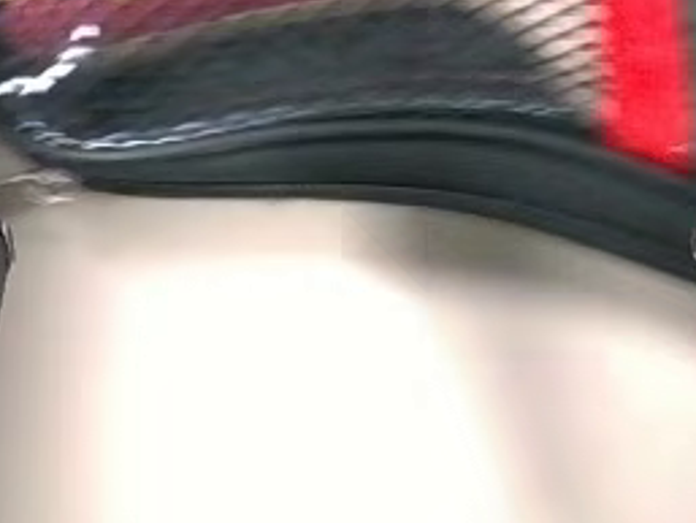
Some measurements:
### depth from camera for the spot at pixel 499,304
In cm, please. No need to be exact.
around 20 centimeters

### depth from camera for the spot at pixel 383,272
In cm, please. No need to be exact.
around 20 centimeters

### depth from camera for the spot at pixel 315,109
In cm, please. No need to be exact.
around 18 centimeters

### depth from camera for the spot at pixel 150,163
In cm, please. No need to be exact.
around 19 centimeters

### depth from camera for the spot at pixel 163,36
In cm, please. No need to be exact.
around 19 centimeters

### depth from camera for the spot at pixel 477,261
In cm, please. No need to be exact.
around 20 centimeters

